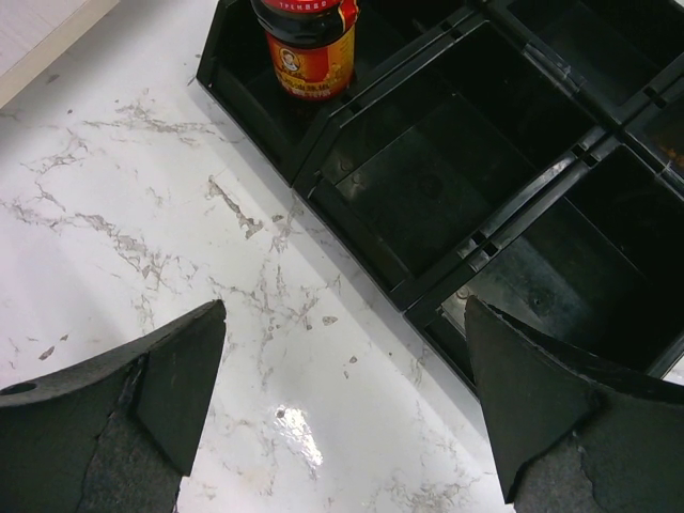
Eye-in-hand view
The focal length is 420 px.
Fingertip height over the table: 16.5 centimeters
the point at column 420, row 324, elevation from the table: 3.6 centimeters
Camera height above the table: 31.4 centimeters
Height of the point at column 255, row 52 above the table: 2.7 centimeters
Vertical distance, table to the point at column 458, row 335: 4.6 centimeters
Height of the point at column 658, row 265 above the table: 2.0 centimeters
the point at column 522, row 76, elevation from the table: 6.4 centimeters
